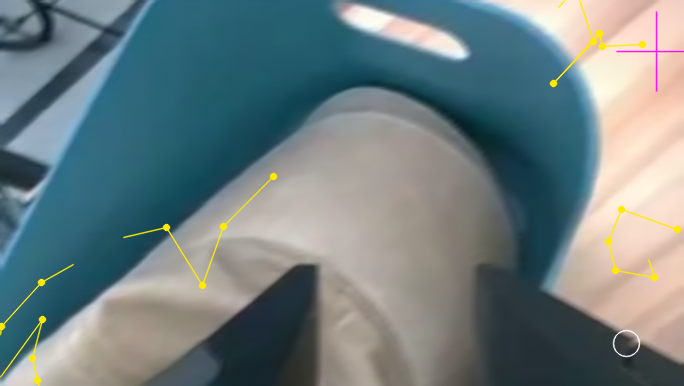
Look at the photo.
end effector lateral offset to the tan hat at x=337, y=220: left: 12 mm
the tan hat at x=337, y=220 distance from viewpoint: 233 mm
